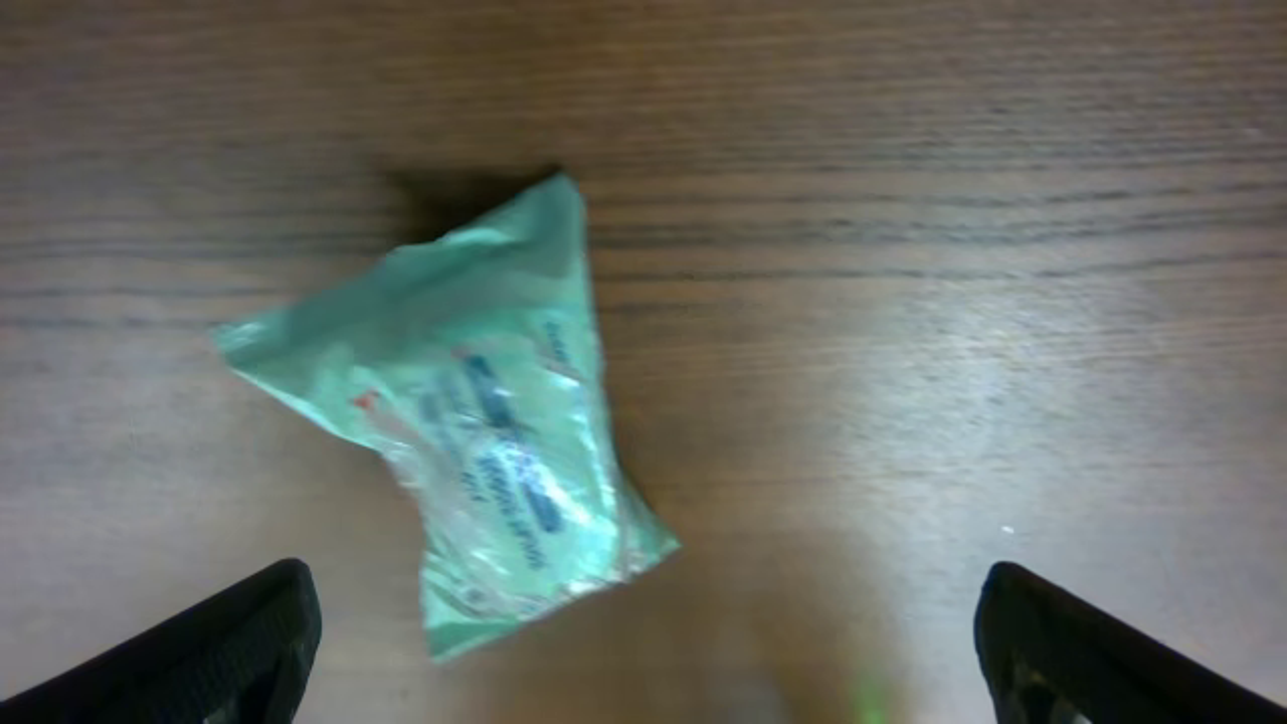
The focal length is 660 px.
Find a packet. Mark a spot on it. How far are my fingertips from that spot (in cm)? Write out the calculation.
Where the fingertips would meet: pixel (636, 599), depth: about 9.5 cm
Packet: pixel (435, 360), depth: about 13.5 cm
Ahead = object depth - fingertip depth = 13.5 - 9.5 = 4.0 cm
Right of the fingertips: about -4.2 cm
Down from the fingertips: about -3.5 cm
Straight-line distance = sqrt(ahead^2 + right^2 + down^2) = sqrt(4.0^2 + (-4.2)^2 + (-3.5)^2) = 6.8 cm
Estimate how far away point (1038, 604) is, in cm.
8.0
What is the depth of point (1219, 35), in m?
0.13
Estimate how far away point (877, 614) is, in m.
0.25
